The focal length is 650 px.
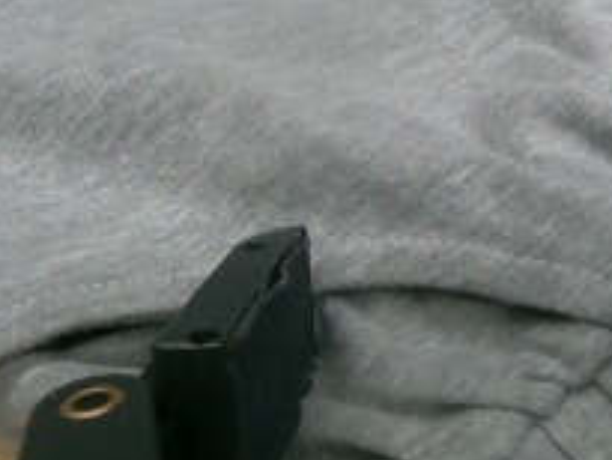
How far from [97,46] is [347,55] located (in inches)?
2.08

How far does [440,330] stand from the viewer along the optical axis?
0.099 metres

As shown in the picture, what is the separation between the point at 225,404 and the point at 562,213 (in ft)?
0.207

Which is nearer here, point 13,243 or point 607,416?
point 607,416

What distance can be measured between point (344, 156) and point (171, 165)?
0.034 meters

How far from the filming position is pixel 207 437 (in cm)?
7.1

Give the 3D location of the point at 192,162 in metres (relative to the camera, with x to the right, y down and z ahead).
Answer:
(-0.020, -0.012, 0.125)

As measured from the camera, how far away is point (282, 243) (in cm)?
9.3

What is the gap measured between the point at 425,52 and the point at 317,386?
8.2 centimetres

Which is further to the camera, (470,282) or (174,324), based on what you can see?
(470,282)

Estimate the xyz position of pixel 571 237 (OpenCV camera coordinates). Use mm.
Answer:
(43, 1, 100)

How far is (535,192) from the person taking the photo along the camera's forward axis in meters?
0.104

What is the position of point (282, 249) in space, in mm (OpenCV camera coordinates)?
(-3, 3, 91)

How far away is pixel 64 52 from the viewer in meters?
0.146

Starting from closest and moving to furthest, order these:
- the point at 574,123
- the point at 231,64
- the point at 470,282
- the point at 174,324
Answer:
the point at 174,324, the point at 470,282, the point at 574,123, the point at 231,64

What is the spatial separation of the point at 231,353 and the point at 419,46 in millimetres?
99

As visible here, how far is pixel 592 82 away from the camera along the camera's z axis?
0.407ft

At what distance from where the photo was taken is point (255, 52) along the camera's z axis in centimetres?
14.6

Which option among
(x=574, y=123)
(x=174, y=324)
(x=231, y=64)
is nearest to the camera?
(x=174, y=324)

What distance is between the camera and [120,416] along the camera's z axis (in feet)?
0.218

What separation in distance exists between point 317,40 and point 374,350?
0.263 ft

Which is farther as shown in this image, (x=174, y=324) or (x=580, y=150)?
(x=580, y=150)

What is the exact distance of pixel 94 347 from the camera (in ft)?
0.349
